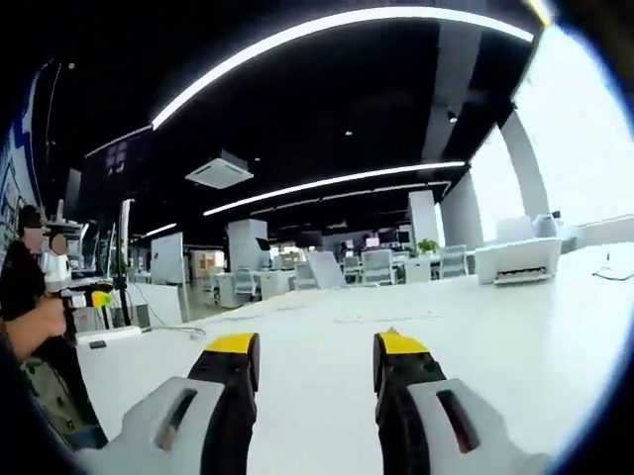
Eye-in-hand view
Query: What's the extra depth of the spot at pixel column 471, row 144 beyond the spot at pixel column 156, row 294 in metres? Round it. Leave out the unit.
Result: 1.4
Query: I wonder if the spot at pixel column 373, row 253 is further away from the camera than the spot at pixel column 316, row 240. (Y/N)
Result: N
Query: Let me know the depth of the spot at pixel column 475, row 231. Report lengths in metres. Round it. Leave out the unit.
Result: 3.6
Query: For this image, determine the depth of the spot at pixel column 287, row 187. Report lengths in metres. Round it. Leave out the unit.
Result: 4.3
Query: Please verify whether the lens is less than 5.7 meters from the spot at pixel column 426, row 163. (Y/N)
Result: Y
